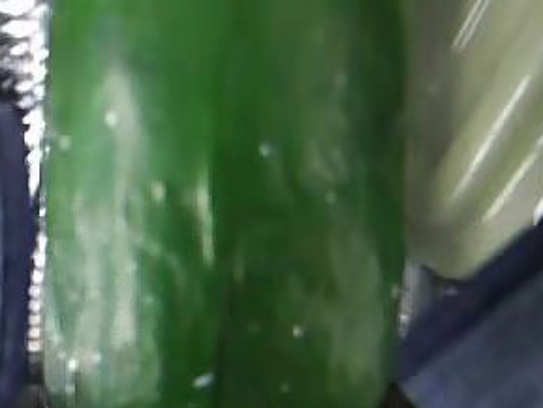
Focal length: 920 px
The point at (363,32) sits 92 millimetres from the camera.
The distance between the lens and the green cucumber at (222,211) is 90 millimetres.
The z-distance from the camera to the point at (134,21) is 88 millimetres.
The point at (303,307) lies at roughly 96 millimetres from the camera.
